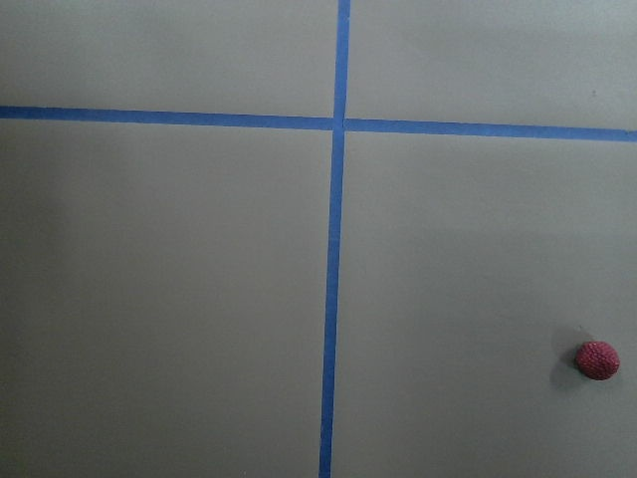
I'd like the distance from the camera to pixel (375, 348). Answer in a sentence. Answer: In camera coordinates, pixel (375, 348) has a depth of 0.381 metres.
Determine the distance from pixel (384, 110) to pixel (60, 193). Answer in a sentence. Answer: The distance of pixel (384, 110) from pixel (60, 193) is about 0.272 metres.
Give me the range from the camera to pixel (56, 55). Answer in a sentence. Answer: In camera coordinates, pixel (56, 55) has a depth of 0.372 metres.
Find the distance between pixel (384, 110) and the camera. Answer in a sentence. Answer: Relative to the camera, pixel (384, 110) sits at a depth of 0.372 metres.
